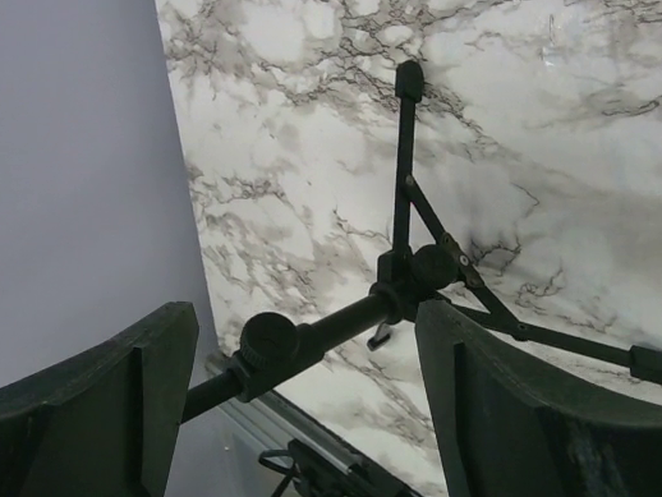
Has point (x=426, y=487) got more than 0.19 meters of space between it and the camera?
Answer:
Yes
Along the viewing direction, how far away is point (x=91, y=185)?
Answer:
0.529 meters or so.
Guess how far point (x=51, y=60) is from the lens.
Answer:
0.481 meters.
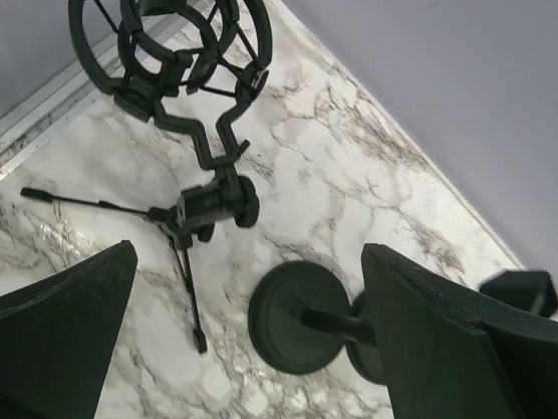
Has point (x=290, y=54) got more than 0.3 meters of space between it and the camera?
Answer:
Yes
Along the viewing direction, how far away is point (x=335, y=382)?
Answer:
0.405 meters or so.
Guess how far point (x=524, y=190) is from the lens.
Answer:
0.464 meters.
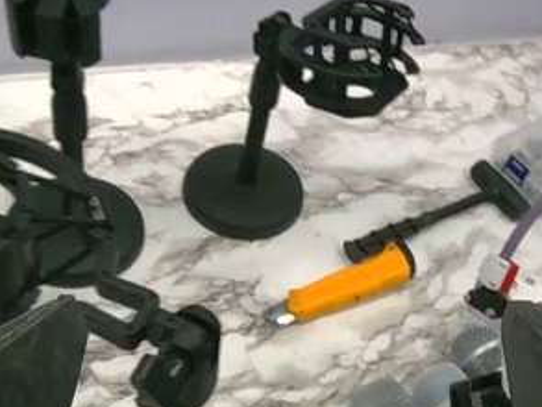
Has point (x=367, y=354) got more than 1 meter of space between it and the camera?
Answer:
No
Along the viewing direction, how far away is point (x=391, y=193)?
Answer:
0.705 meters or so.
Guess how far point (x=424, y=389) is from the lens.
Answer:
0.509 meters.
